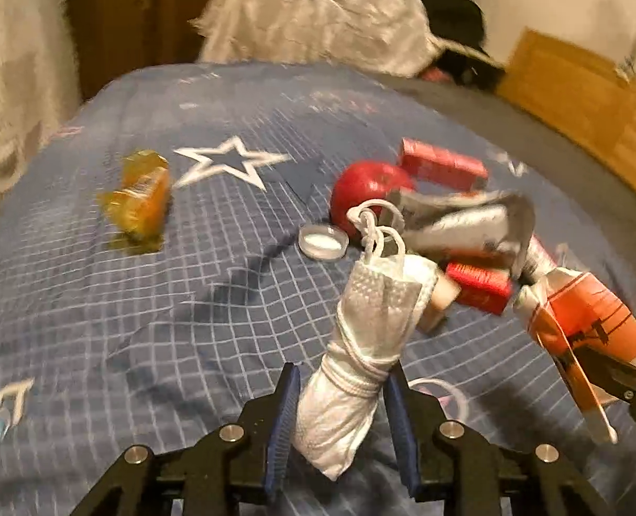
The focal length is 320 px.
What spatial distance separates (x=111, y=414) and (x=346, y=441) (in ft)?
0.395

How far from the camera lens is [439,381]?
0.176m

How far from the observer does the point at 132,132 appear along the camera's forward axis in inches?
16.30

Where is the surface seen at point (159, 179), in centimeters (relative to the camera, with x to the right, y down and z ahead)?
(-13.6, -7.1, 24.8)

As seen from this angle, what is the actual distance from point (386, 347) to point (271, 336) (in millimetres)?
100

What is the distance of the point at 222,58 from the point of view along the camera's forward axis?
115.6cm

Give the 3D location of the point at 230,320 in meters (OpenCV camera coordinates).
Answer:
(-0.054, 0.037, 0.190)

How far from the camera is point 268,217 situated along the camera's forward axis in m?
0.282

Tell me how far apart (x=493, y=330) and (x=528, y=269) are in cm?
7.7

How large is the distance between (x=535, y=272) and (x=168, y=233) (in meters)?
0.314

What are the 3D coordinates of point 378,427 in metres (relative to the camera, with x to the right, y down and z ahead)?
(0.031, 0.089, 0.152)

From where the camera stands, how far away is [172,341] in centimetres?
16.8

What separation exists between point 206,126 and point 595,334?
512mm

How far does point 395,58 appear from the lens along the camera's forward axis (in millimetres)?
1373

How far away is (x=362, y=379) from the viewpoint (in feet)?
0.341

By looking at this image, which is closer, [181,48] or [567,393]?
[567,393]

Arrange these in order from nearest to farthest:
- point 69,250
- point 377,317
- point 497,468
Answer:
point 497,468 → point 377,317 → point 69,250

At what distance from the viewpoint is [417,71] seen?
1351mm

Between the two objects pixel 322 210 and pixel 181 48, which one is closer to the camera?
pixel 322 210

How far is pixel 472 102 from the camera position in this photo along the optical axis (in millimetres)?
1080

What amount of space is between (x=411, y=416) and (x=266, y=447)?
40 millimetres

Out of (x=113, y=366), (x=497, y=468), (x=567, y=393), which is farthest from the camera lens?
(x=567, y=393)
